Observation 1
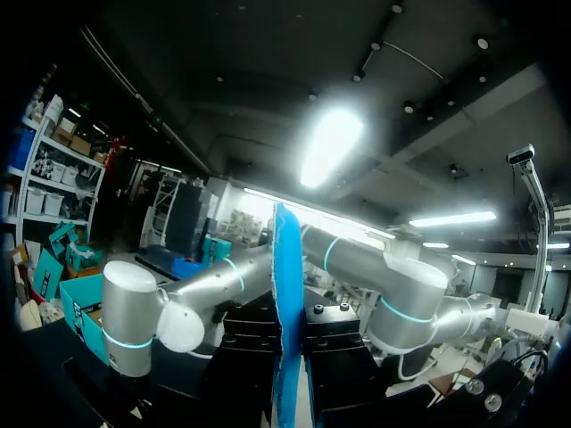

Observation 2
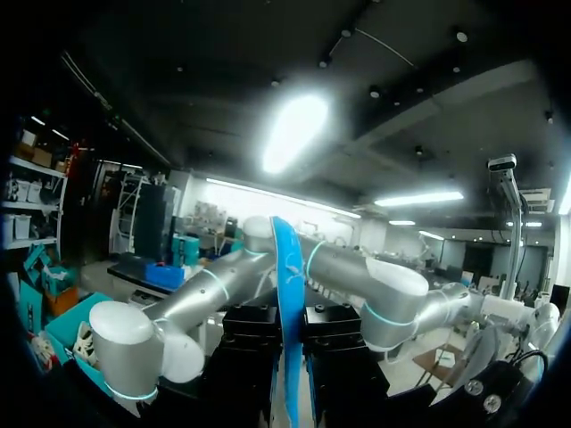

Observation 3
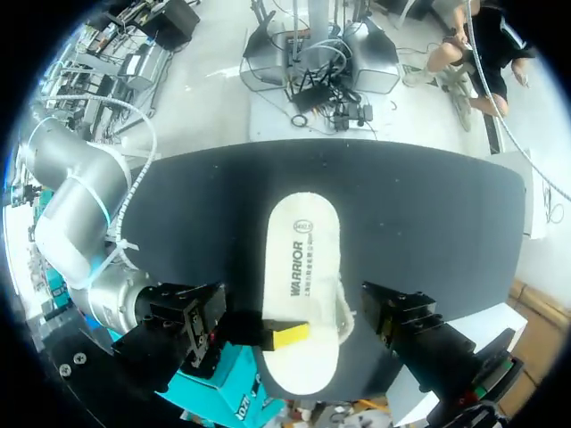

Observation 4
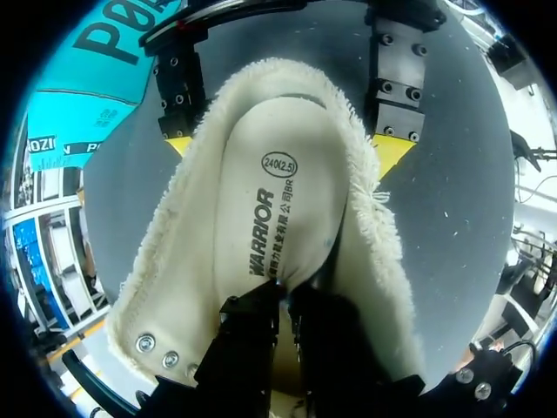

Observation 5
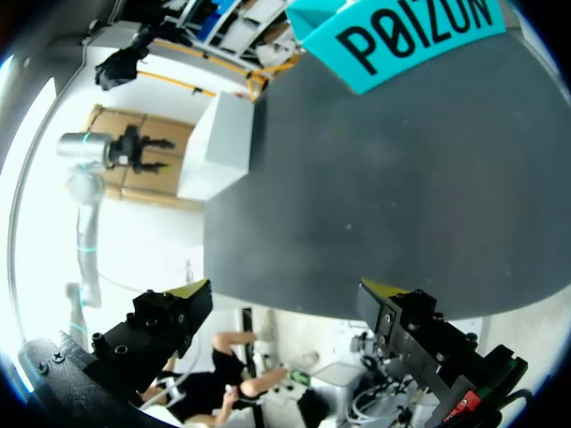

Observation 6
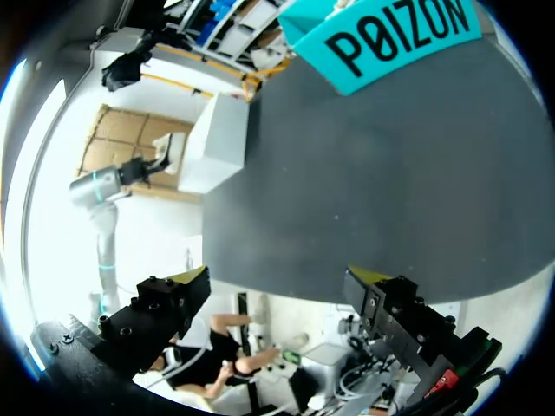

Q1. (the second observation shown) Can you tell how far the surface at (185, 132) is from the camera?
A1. ~3.8 metres

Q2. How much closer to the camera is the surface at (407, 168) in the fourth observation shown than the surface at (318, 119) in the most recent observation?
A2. 0.3 metres

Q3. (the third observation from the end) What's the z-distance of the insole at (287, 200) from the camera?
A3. ~0.1 metres

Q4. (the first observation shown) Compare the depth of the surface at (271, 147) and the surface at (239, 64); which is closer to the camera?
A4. The surface at (239, 64)

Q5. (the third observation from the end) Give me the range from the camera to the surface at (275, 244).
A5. ~0.1 metres

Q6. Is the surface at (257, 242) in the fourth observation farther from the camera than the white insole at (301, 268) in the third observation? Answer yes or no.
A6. No

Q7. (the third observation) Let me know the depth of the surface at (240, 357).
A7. ~0.3 metres

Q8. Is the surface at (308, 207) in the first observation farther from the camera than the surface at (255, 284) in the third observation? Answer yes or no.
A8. Yes

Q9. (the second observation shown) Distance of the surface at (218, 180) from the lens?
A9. ~5.6 metres

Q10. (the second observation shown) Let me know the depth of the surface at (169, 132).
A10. ~3.7 metres

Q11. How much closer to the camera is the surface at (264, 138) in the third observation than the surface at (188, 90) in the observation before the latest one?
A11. 0.8 metres

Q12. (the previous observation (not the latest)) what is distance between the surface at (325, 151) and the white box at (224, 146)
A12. ~0.3 metres

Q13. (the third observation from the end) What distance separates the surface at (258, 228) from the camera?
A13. ~0.1 metres

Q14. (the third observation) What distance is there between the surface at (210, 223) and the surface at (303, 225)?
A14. ~0.2 metres

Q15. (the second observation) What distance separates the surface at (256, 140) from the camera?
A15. ~3.9 metres

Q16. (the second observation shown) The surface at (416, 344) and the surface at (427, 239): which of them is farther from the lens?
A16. The surface at (427, 239)

